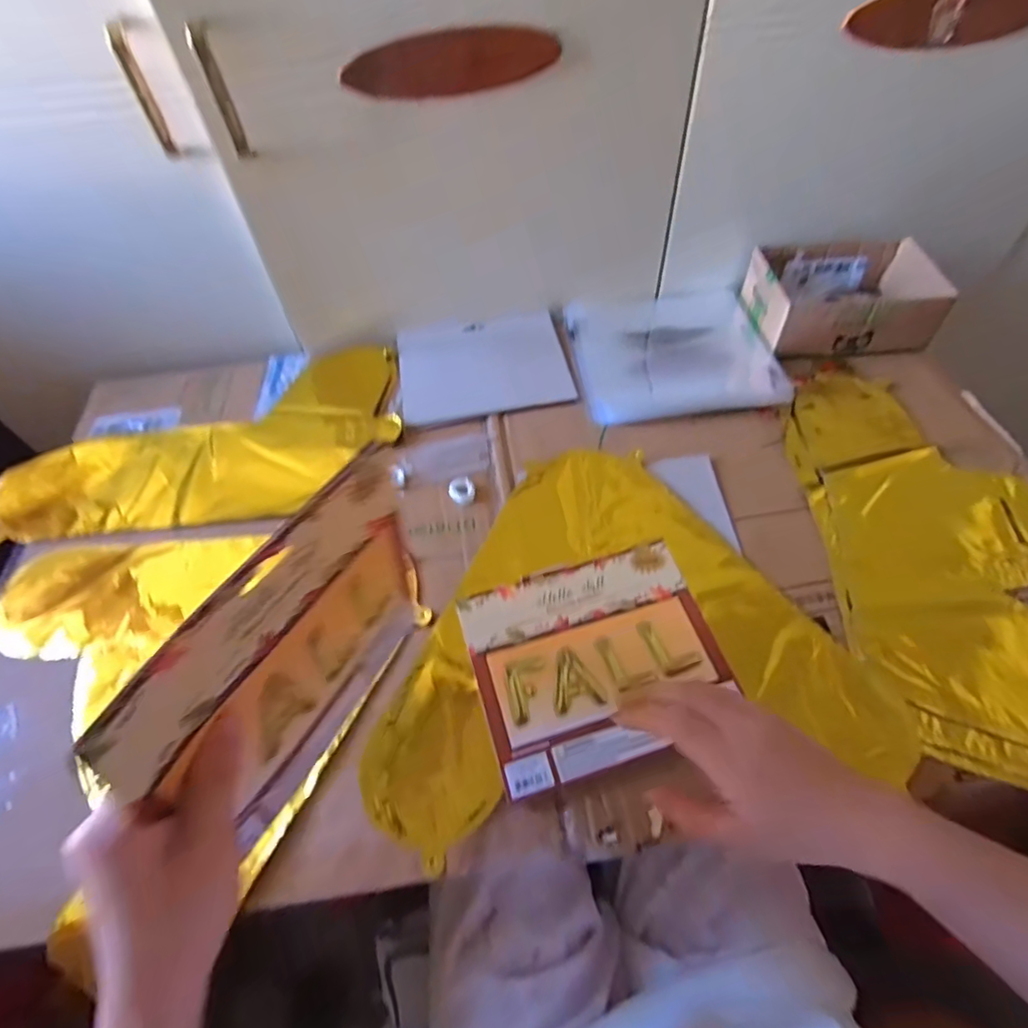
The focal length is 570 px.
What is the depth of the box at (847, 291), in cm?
67.0
